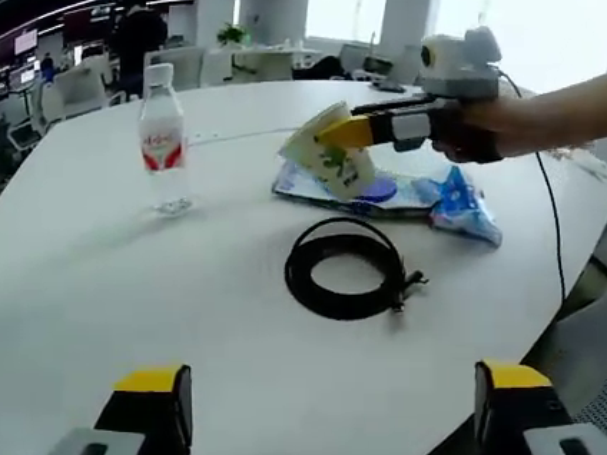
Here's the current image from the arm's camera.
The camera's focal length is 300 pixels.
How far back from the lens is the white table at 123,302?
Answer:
236 millimeters.
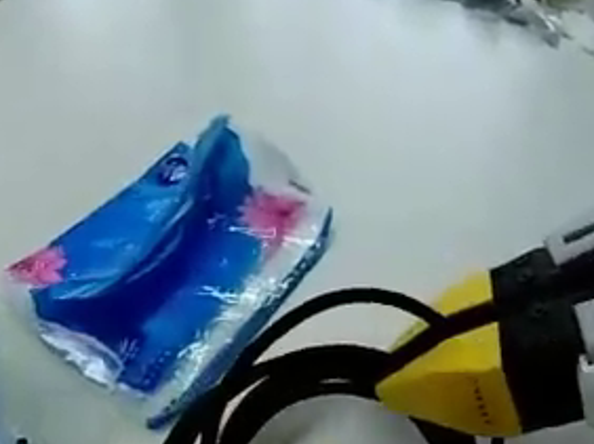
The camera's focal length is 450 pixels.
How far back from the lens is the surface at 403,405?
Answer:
124 millimeters.
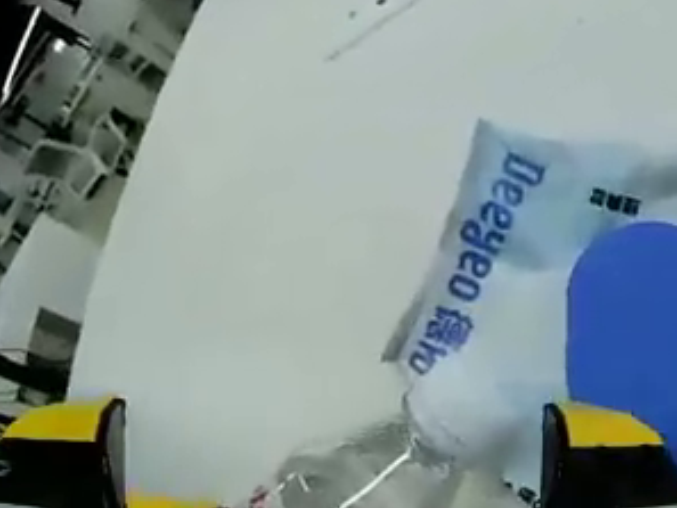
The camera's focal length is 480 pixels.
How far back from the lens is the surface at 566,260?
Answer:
151 millimeters.
